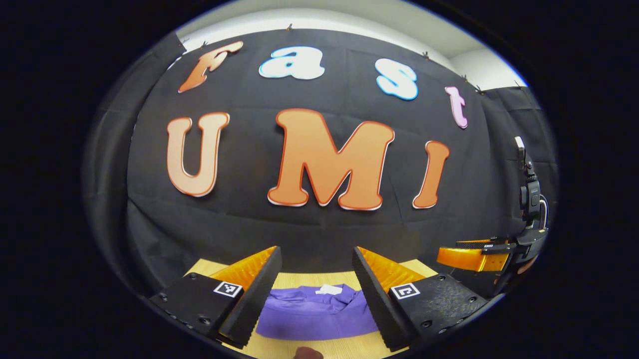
Q: How far does the point at <272, 143> lie from the point of view of this shot?
1) 742 millimetres
2) 445 millimetres
A: 2
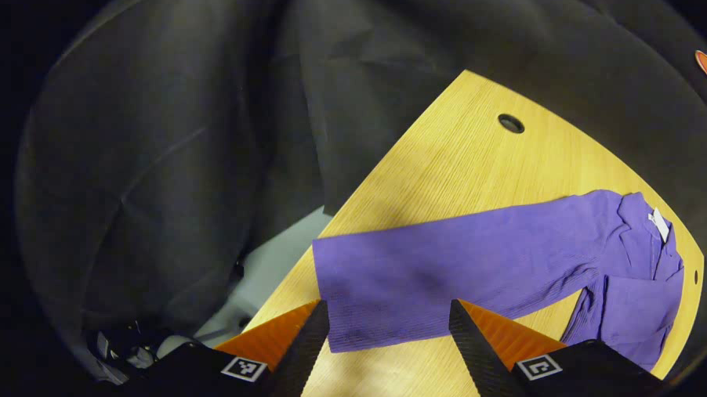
Q: How far does the point at <510, 89> lie from the point of view of this shot?
1) 434 millimetres
2) 700 millimetres
A: 1
